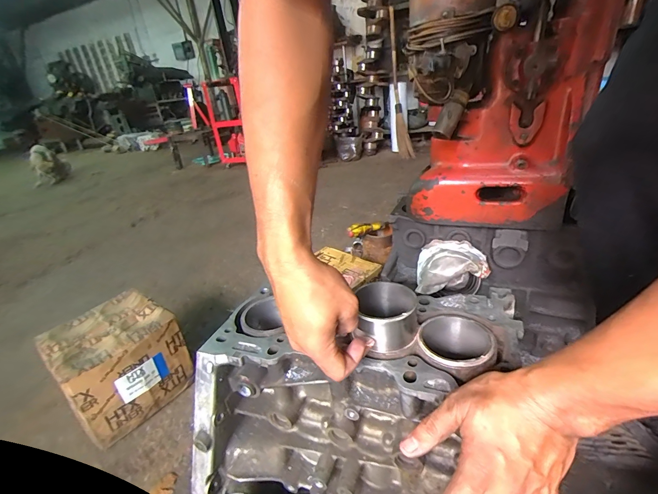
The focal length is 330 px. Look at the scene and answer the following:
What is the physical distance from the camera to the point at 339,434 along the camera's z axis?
39.3cm

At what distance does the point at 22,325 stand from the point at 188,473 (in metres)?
0.881

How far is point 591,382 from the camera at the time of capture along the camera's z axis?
21.4 centimetres

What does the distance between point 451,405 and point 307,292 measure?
15.3 cm

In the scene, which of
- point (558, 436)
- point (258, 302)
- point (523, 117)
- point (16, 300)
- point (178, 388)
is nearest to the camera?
point (558, 436)

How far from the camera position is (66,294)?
1144mm

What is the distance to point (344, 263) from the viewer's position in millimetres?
776

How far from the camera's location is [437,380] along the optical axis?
1.080 ft

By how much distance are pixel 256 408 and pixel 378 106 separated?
2515mm

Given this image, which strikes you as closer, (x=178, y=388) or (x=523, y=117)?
(x=523, y=117)

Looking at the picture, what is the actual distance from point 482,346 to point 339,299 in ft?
0.664

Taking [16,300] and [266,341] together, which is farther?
[16,300]

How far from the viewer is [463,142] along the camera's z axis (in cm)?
61.9

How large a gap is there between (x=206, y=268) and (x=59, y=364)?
66.6cm

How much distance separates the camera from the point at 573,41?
49.8cm

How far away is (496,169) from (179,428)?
30.36 inches

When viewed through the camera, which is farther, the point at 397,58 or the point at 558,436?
the point at 397,58

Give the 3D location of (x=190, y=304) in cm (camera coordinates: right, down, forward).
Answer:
(-43.6, 17.9, 102.4)

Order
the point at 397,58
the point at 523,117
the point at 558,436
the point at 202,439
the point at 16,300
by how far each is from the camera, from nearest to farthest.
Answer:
the point at 558,436 → the point at 202,439 → the point at 523,117 → the point at 16,300 → the point at 397,58

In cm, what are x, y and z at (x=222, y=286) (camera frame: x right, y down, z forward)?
(-35.4, 13.3, 108.8)

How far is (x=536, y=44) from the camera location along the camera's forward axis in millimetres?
496

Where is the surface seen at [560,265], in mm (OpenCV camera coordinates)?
(458, 36, 645)

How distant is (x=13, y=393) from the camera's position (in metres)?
0.777
